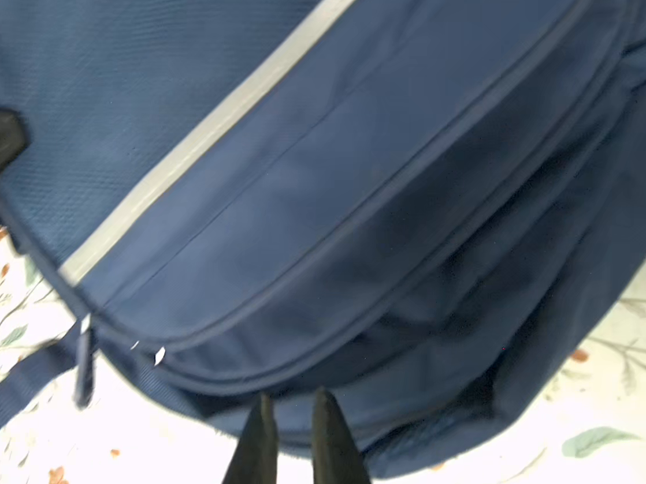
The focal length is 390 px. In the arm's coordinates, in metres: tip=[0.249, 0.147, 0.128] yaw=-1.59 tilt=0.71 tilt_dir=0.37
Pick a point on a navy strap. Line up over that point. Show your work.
Navy strap: pixel (33, 373)
Going straight down, the gripper lands at: (345, 354)
Offset right in the picture ≈ -0.216 m
Offset up in the picture ≈ -0.032 m
Picture right, in the arm's axes = (cos(yaw), sin(yaw)) = (cos(-1.59), sin(-1.59)) = (-0.019, -1.000)
Picture up, in the arm's axes = (-sin(yaw), cos(yaw)) = (1.000, -0.019)
Move = offset right * picture right + offset up * picture up = -0.216 * (-0.019, -1.000) + (-0.032) * (1.000, -0.019) = (-0.028, 0.217) m
New position = tip + move = (0.249, 0.147) + (-0.028, 0.217) = (0.221, 0.364) m
Length of the move = sqrt((-0.028)^2 + 0.217^2) = 0.219 m
Lined up before the move (within 0.02 m)? 0.219 >= 0.02, so no
